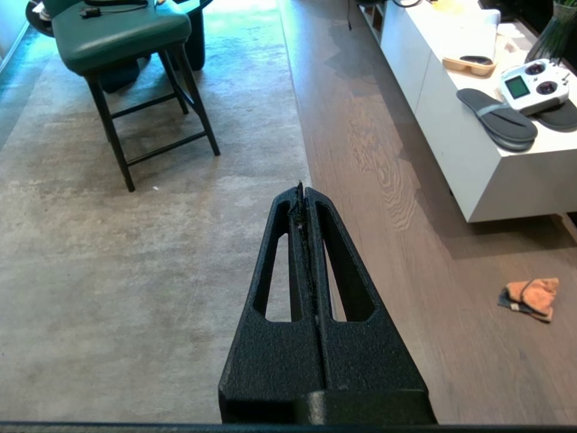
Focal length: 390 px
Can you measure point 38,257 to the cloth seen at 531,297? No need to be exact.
1.7 m

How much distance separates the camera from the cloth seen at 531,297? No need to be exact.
1.2 m

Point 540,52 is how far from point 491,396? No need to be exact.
1.1 m

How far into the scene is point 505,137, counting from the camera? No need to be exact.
1.1 m

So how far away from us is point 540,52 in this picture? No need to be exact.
1.3 m

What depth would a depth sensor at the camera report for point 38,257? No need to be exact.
1.4 m

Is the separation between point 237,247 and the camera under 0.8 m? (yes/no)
no

